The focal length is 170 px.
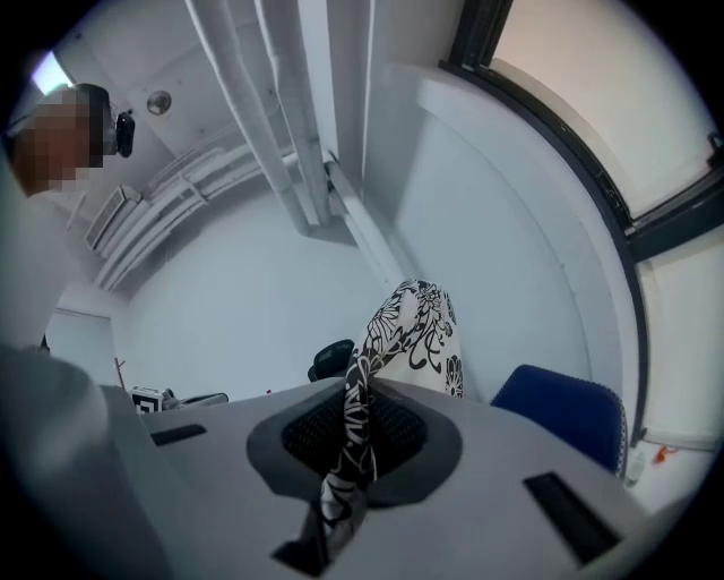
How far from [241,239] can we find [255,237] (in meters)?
0.14

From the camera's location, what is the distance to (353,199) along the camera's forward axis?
32.73 inches

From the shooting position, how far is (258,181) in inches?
57.02

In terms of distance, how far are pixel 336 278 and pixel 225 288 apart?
92.8 centimetres

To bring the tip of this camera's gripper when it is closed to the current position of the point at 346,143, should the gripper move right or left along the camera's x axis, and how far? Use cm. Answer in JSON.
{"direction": "left", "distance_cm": 8.6}

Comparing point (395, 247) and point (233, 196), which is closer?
point (395, 247)

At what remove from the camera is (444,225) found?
1.937 ft

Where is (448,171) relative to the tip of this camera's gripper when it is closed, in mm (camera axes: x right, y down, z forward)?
(274, -428, 334)

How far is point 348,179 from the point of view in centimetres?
105.0

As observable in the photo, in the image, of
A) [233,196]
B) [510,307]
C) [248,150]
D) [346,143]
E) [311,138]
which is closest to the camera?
[510,307]

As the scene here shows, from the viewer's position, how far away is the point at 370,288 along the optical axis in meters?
1.22

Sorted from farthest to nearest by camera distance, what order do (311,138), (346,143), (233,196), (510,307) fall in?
(233,196), (346,143), (311,138), (510,307)

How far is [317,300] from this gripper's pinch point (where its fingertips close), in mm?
1128

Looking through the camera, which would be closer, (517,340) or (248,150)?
(517,340)

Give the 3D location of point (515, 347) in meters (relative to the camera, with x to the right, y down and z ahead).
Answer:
(0.527, 0.194, 0.464)

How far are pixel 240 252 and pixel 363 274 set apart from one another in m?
1.07

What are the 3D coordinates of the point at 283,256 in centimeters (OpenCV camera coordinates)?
(-62.6, -27.3, 126.2)

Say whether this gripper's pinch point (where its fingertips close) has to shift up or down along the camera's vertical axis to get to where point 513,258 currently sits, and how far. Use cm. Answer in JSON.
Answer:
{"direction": "up", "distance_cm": 14.2}

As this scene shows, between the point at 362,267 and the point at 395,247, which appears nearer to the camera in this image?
the point at 395,247

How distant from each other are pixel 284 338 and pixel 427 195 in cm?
118.3

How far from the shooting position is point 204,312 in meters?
1.12

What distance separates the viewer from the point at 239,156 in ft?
3.29

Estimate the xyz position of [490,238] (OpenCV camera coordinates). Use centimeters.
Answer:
(37.2, -15.5, 42.3)

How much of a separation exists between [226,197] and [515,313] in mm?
2404

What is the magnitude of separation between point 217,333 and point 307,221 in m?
1.13

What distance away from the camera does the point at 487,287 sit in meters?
0.51

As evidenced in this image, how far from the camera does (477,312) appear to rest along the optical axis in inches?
23.83
